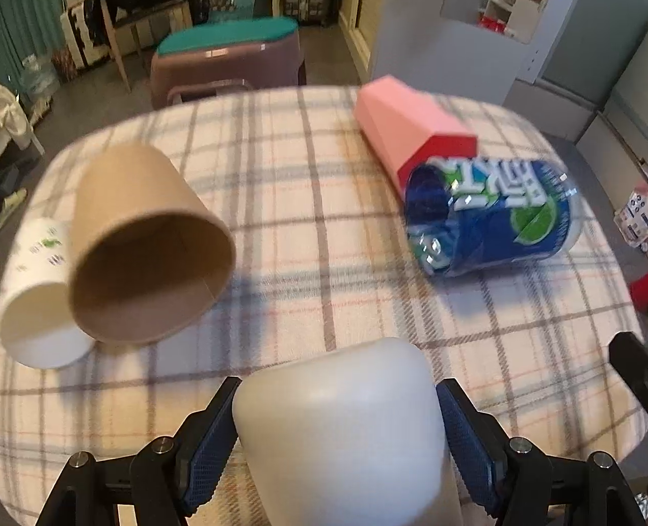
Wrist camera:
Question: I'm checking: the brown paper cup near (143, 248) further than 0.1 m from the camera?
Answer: Yep.

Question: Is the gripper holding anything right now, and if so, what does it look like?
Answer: Yes, it has a smooth, rounded white object between its two black fingers.

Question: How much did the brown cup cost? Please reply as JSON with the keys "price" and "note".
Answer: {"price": null, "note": "The photo doesn't show what the brown cup cost."}

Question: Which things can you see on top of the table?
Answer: On the plaid tablecloth there are a brown cup, a white cup with a small green print, a pink and red paper container, and a clear container with a blue label, with a white object in the gripper in front.

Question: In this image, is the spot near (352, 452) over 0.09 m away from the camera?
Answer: Nope.

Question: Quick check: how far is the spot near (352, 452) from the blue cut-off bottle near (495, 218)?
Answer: approx 0.128 m

